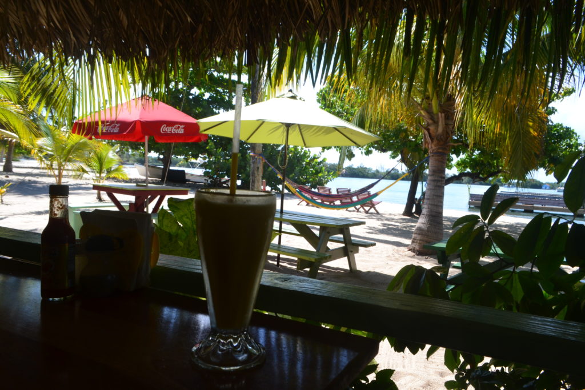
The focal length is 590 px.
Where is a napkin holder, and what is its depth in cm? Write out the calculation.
Location: (115, 251)
Endpoints: (91, 294), (137, 213)
Span in the image = √((137 − 91)² + (294 − 213)²) = 93 px
Actual span ≈ 13.0 cm
Distance from the camera = focal length × actual span ÷ span in the image = 590 × 13.0 ÷ 93 = 82.5 cm
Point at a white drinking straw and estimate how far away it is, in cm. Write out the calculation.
Location: (236, 139)
Endpoints: (232, 194), (240, 84)
Span in the image = √((240 − 232)² + (194 − 84)²) = 110 px
Actual span ≈ 12.0 cm
Distance from the camera = focal length × actual span ÷ span in the image = 590 × 12.0 ÷ 110 = 64.4 cm
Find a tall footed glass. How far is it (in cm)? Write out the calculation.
Location: (232, 272)
Endpoints: (228, 370), (239, 190)
Span in the image = √((239 − 228)² + (370 − 190)²) = 180 px
Actual span ≈ 19.0 cm
Distance from the camera = focal length × actual span ÷ span in the image = 590 × 19.0 ÷ 180 = 62.3 cm
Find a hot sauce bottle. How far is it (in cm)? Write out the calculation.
Location: (57, 248)
Endpoints: (56, 300), (59, 185)
Span in the image = √((59 − 56)² + (300 − 185)²) = 115 px
Actual span ≈ 15.3 cm
Distance from the camera = focal length × actual span ÷ span in the image = 590 × 15.3 ÷ 115 = 78.5 cm
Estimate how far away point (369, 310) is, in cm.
72.1
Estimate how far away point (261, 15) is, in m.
1.013
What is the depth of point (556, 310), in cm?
89.4
